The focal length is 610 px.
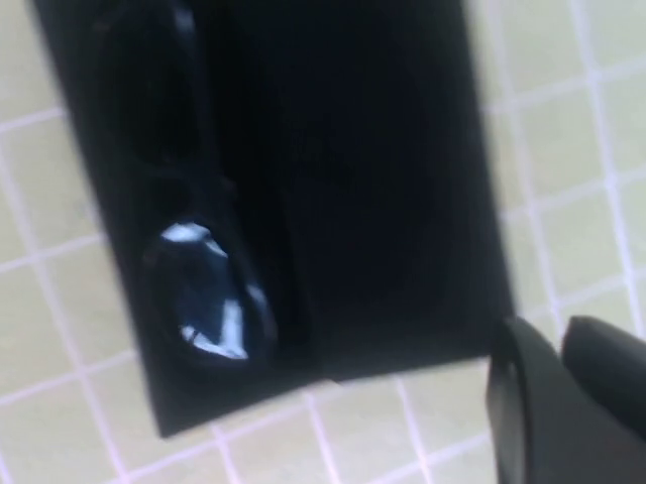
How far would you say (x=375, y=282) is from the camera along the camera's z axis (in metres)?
0.22

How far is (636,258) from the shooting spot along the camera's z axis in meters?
0.32

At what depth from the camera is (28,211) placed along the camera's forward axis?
8.83 inches

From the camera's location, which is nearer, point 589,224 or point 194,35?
point 194,35

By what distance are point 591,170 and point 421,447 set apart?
16.2 centimetres

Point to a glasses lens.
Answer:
(207,304)

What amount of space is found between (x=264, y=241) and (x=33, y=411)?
110mm

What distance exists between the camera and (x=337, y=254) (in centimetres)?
22.7

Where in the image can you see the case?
[373,171]

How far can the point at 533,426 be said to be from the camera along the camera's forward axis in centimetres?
7.3

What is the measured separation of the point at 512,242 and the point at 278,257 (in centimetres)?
13.0

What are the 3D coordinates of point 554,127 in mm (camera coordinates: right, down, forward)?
(114, -63, 302)

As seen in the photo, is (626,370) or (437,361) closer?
(626,370)

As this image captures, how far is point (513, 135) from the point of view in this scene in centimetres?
29.6

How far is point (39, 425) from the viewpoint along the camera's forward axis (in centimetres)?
23.8

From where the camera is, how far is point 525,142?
0.30 meters

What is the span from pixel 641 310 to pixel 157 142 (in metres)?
0.26

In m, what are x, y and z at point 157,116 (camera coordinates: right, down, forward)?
(-0.058, -0.049, 0.219)

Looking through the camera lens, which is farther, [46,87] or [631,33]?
[631,33]
